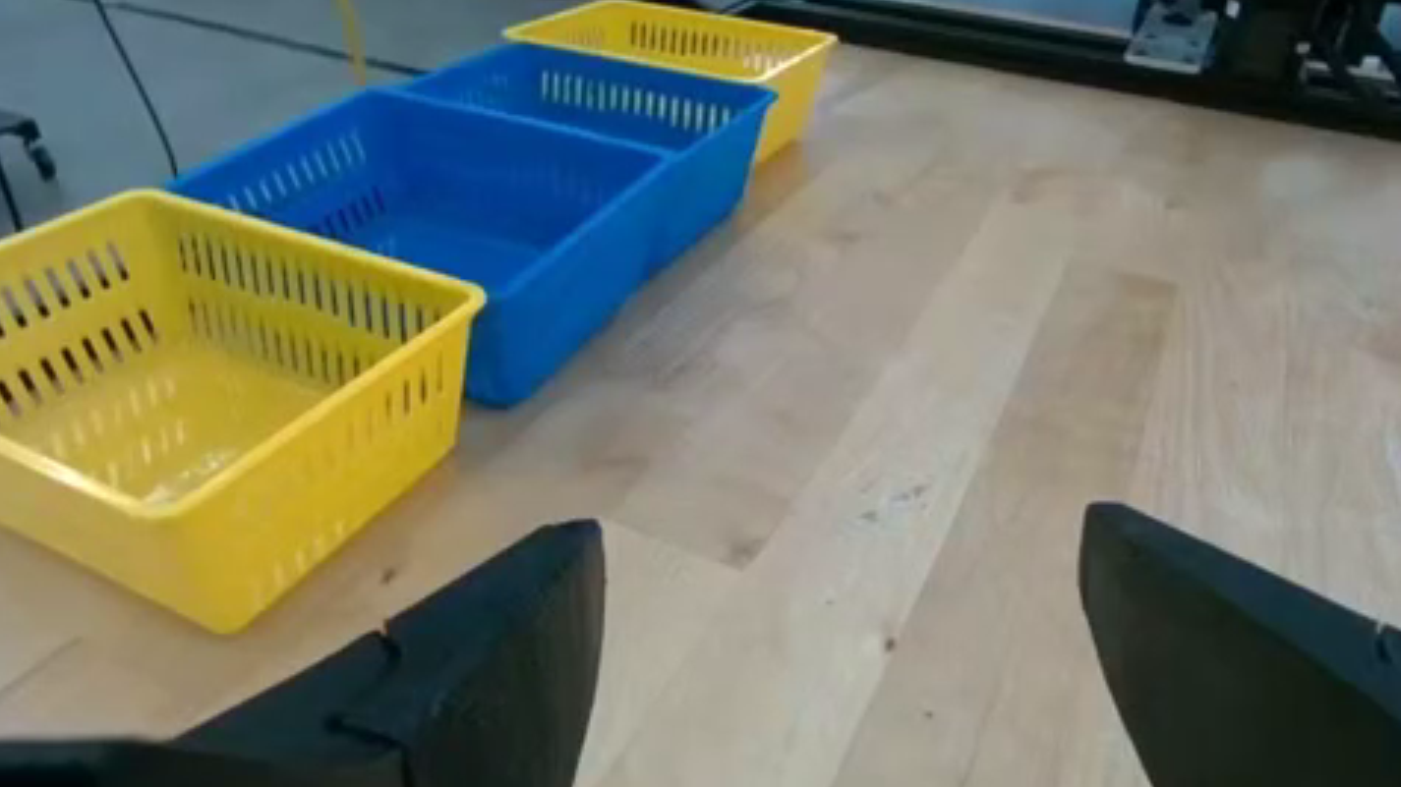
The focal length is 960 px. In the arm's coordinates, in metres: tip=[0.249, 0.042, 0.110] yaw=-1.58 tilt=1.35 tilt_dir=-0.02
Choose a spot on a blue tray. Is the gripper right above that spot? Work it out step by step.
Blue tray: at (502, 198)
Where the gripper would land: below the picture
Error right in the picture ≈ -0.110 m
Error up in the picture ≈ 0.296 m
Picture right, in the arm's axes = (cos(yaw), sin(yaw)) = (cos(-1.58), sin(-1.58)) = (-0.009, -1.000)
Picture up, in the arm's axes = (-sin(yaw), cos(yaw)) = (1.000, -0.009)
Move = error right × picture right + error up × picture up = -0.110 × (-0.009, -1.000) + 0.296 × (1.000, -0.009) = (0.297, 0.107) m
New position = tip + move = (0.249, 0.042) + (0.297, 0.107) = (0.546, 0.149) m
Length of the move = √(0.297² + 0.107²) = 0.316 m
Lined up (within 0.02 m)? 0.316 ≥ 0.02, so no
